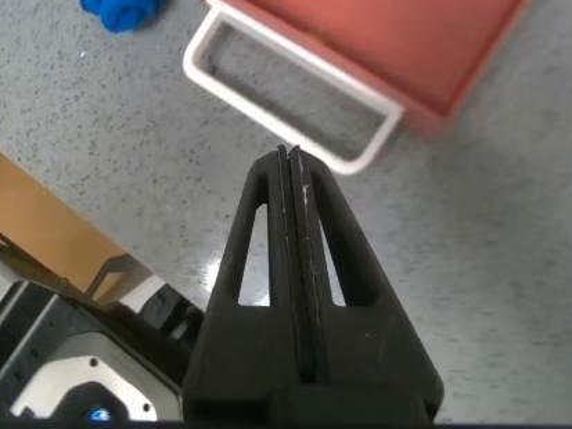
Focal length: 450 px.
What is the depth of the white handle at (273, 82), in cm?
30.9
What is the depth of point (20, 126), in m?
0.383
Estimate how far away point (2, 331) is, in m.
0.404
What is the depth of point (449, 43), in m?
0.314
